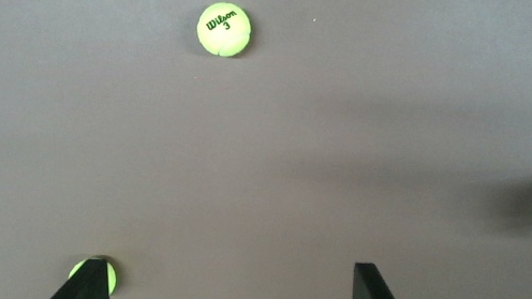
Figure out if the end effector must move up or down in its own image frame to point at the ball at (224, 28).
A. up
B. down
A
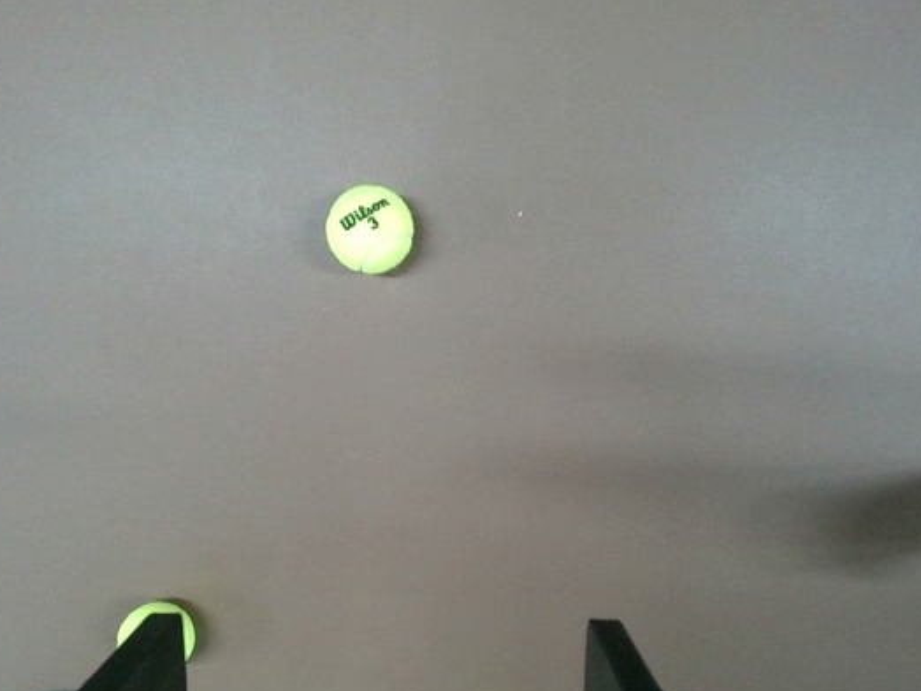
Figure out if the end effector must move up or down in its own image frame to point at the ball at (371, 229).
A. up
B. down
A
